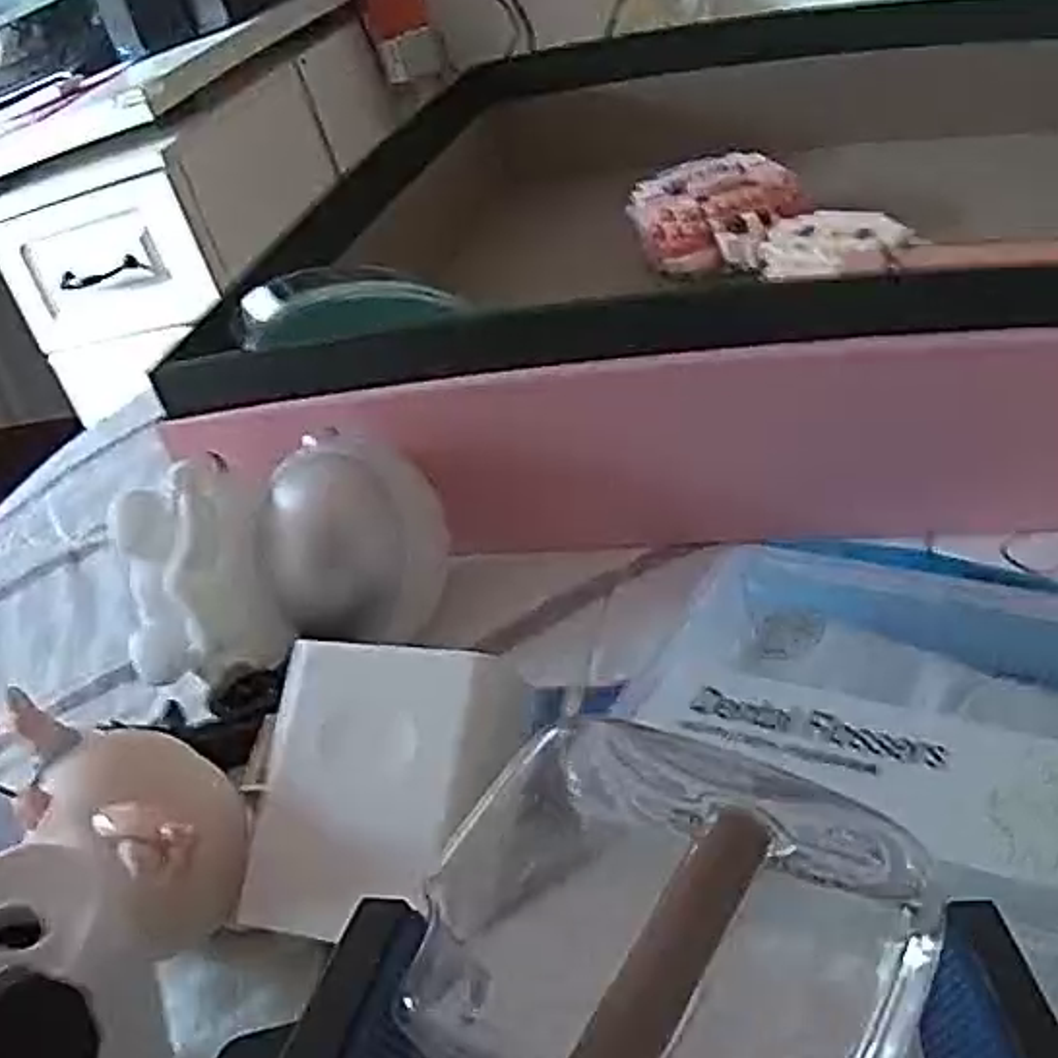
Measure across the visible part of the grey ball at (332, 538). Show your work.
Real span ≈ 3.8 cm
Endpoints: (266, 538), (448, 538)
Apparent span = 448 − 266 = 182 px
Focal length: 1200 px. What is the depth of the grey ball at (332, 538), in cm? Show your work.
Distance from the camera = focal length × real span ÷ apparent span = 1200 × 3.8 ÷ 182 = 25.1 cm
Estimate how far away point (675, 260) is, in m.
0.334
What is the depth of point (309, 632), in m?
0.242
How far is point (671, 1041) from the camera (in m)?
0.100
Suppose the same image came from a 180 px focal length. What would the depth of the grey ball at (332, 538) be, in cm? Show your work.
Distance from the camera = focal length × real span ÷ apparent span = 180 × 3.8 ÷ 182 = 3.8 cm
